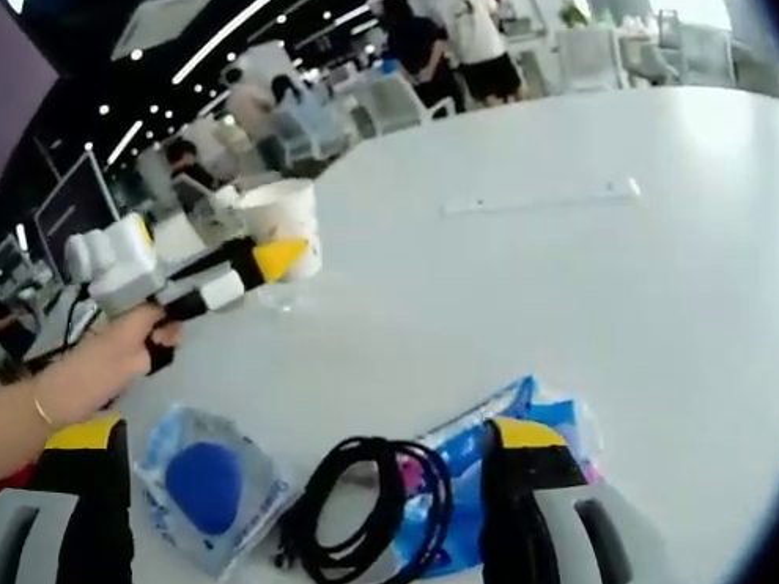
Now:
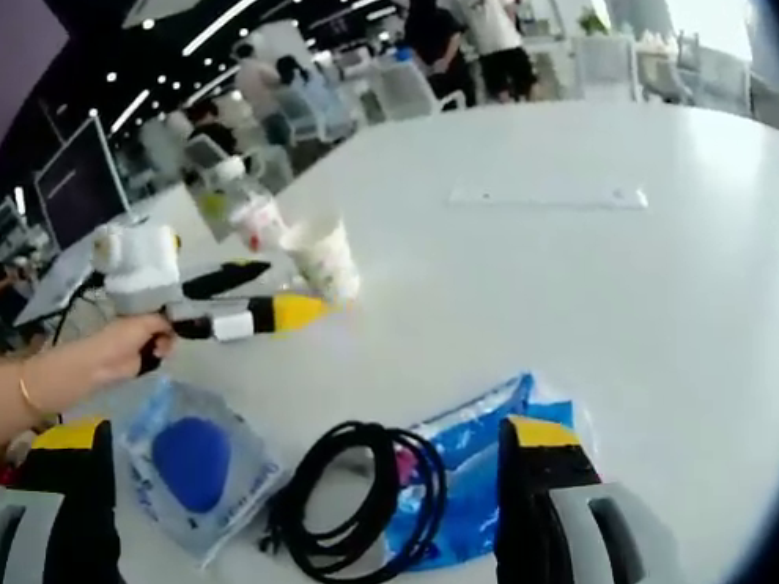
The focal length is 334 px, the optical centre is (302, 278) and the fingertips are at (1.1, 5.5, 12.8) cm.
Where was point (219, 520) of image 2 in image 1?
[234, 539]
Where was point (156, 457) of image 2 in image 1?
[170, 483]
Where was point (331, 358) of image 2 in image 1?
[333, 374]
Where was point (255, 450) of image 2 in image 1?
[265, 470]
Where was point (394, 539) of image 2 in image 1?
[404, 547]
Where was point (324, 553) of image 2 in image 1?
[337, 565]
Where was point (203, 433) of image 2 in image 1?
[215, 457]
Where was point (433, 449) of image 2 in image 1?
[439, 458]
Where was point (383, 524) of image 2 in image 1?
[392, 533]
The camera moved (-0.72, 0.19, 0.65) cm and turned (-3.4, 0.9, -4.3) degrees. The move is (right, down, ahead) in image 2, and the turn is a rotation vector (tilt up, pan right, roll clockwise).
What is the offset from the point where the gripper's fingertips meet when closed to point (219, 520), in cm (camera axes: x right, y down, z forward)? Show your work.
In image 1: (234, 539)
Lens distortion: too large to triangulate
Depth by eye ≈ 18.4 cm
Right of the camera ≈ -5.8 cm
Down from the camera ≈ 17.0 cm
Offset = (right, down, depth) - fingertips = (-5.8, 17.0, 18.4) - (1.1, 5.5, 12.8) = (-6.9, 11.5, 5.6) cm
Between the fingers? no
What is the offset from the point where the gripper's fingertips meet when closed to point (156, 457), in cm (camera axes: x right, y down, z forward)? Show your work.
In image 1: (170, 483)
Lens distortion: too large to triangulate
Depth by eye ≈ 26.2 cm
Right of the camera ≈ -13.9 cm
Down from the camera ≈ 17.0 cm
Offset = (right, down, depth) - fingertips = (-13.9, 17.0, 26.2) - (1.1, 5.5, 12.8) = (-15.0, 11.5, 13.4) cm
Between the fingers? no
